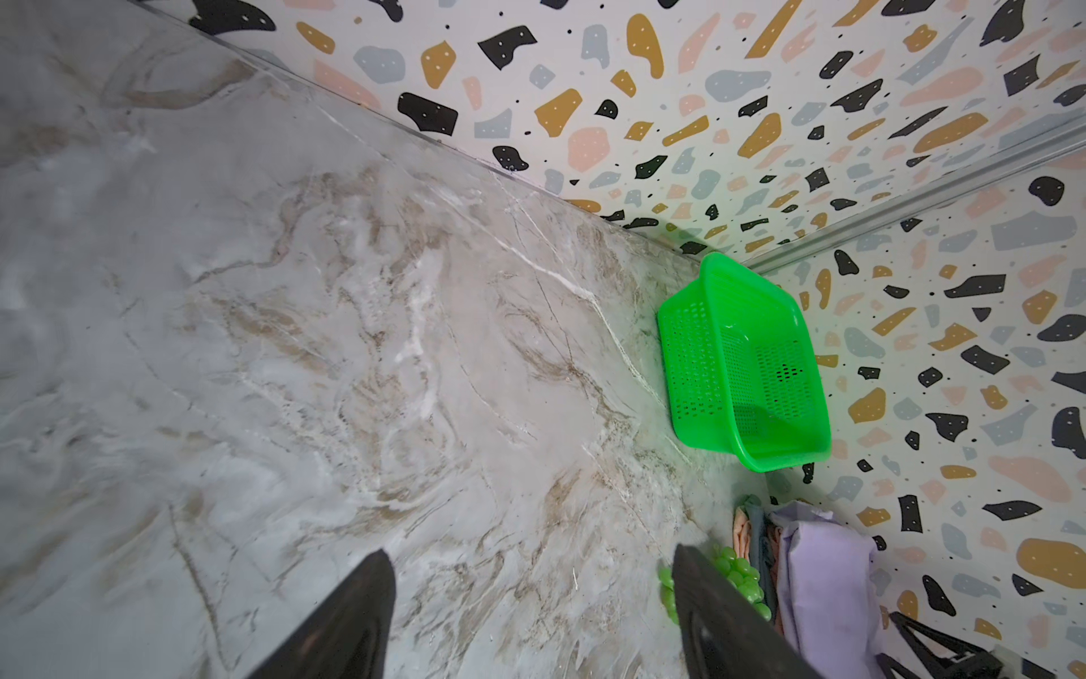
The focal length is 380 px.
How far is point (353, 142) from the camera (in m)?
0.313
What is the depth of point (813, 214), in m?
0.619
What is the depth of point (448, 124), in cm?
38.0
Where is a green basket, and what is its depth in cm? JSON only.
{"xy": [744, 383], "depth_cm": 68.1}
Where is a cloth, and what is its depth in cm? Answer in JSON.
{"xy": [827, 606], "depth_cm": 50.0}
